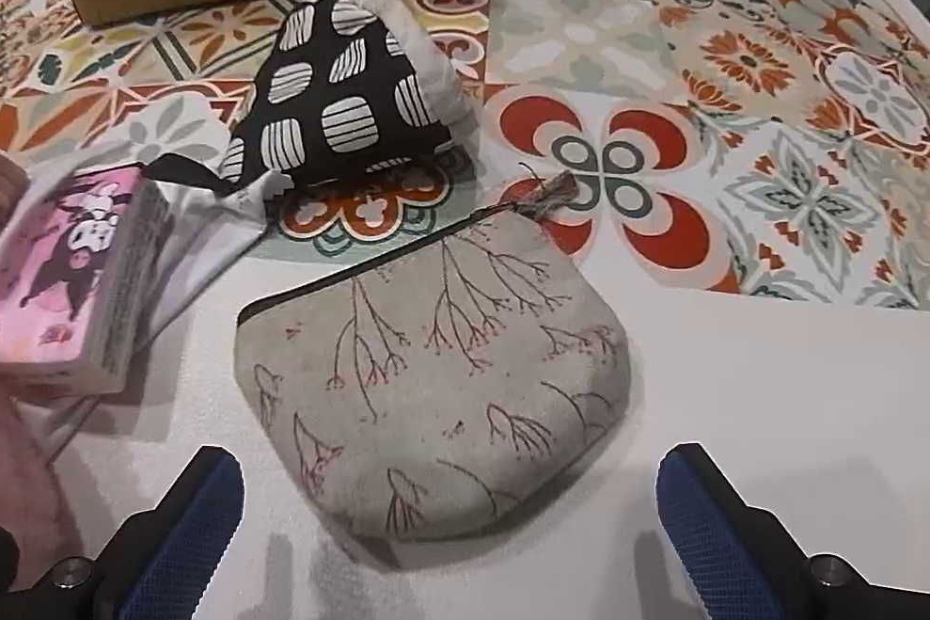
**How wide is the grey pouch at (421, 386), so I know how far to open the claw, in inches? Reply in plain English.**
Measured across, the grey pouch at (421, 386) comes to 3.6 inches.

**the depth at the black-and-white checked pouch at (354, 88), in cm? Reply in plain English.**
The black-and-white checked pouch at (354, 88) sits 16.6 centimeters from the camera.

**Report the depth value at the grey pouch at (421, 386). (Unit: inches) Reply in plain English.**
Along the camera's viewing axis, the grey pouch at (421, 386) is 5.7 inches out.

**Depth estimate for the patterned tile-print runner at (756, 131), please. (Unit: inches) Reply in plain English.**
Along the camera's viewing axis, the patterned tile-print runner at (756, 131) is 8.7 inches out.

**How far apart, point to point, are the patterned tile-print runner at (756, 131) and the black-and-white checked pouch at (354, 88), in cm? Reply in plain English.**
The vector from the patterned tile-print runner at (756, 131) to the black-and-white checked pouch at (354, 88) has a length of 17.1 centimeters.

